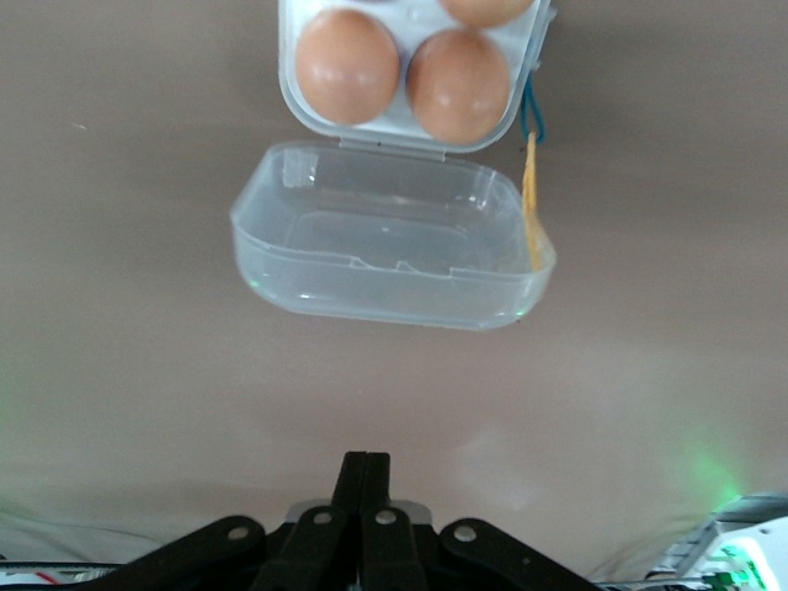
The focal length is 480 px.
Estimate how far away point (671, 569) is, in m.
0.647
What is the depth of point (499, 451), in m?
0.442
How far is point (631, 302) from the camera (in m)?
0.325
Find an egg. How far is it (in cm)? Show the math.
Position in the image: (346, 52)
Edges: (296, 67), (399, 67)
Span in the image = 399 - 296 = 103 px
Actual span ~ 4.0 cm
Distance from the camera = focal length * actual span / span in the image = 480 * 4.0 / 103 = 18.6 cm
